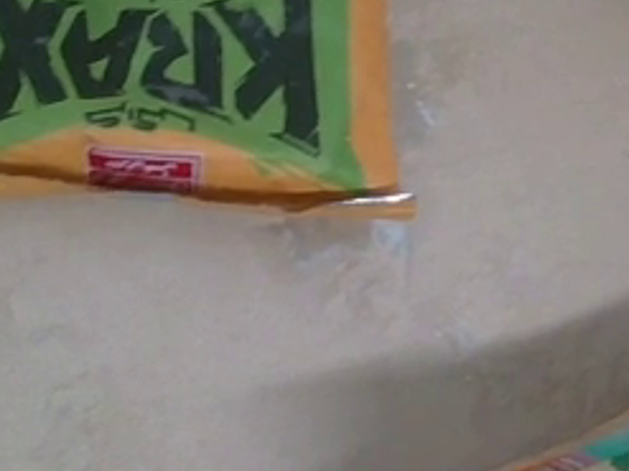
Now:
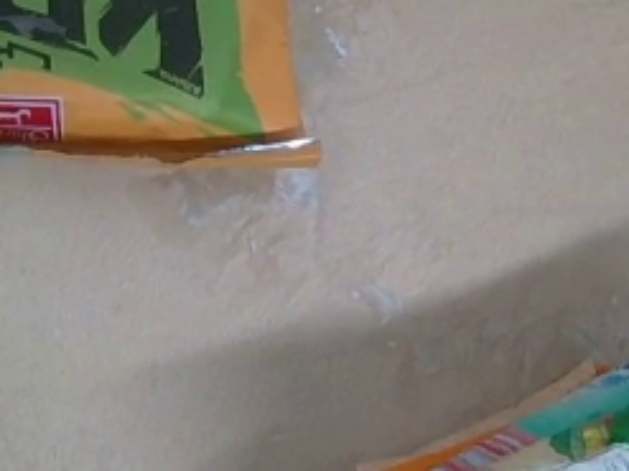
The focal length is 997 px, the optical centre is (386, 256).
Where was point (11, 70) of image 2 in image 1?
[162, 130]
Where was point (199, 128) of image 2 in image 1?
[314, 183]
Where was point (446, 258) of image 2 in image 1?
[518, 304]
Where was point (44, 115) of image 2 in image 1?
[186, 169]
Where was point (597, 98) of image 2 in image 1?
out of view
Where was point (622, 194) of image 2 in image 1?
out of view
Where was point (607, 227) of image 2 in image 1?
out of view
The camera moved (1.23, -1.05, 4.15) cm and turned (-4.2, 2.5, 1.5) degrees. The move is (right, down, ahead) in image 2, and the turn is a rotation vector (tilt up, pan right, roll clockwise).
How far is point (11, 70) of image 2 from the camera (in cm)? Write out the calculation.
Match in image 1: (162, 130)
Lens distortion: small
Corrected for the turn = (162, 130) rotated by (4.2, -2.5, -1.5) degrees = (109, 60)
Parallax in x = 109 - 11 = 98 px
Pixels from centre = 109 - 386 = -277 px
Depth = (focal length * move right - pixels from centre * move ahead) / parallax = (997 * 1.23 - (-277) * 4.15) / 98 = (1226.31 - (-1149.55)) / 98 = 2375.86 / 98 = 24.2 cm
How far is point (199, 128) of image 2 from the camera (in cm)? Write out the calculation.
Match in image 1: (314, 183)
Lens distortion: small
Corrected for the turn = (314, 183) rotated by (4.2, -2.5, -1.5) degrees = (266, 111)
Parallax in x = 266 - 199 = 67 px
Pixels from centre = 266 - 386 = -120 px
Depth = (focal length * move right - pixels from centre * move ahead) / parallax = (997 * 1.23 - (-120) * 4.15) / 67 = (1226.31 - (-498)) / 67 = 1724.31 / 67 = 25.7 cm
